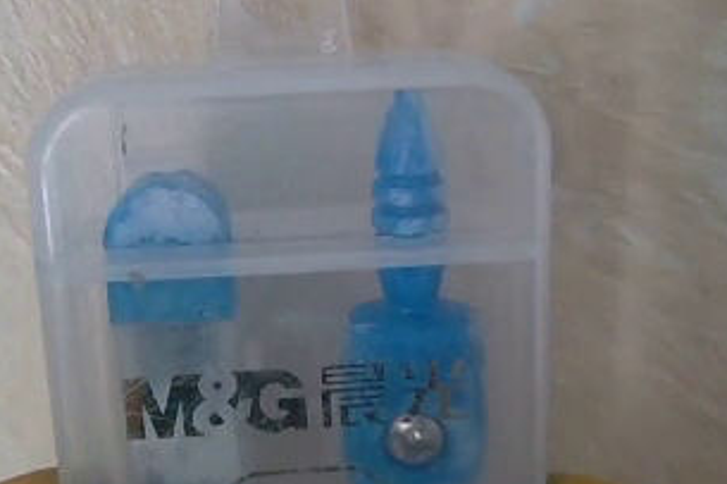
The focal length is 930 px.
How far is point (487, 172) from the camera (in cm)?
8.2
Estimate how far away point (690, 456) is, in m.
0.12
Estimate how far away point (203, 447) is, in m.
0.08
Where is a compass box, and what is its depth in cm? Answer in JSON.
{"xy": [291, 284], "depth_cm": 8.2}
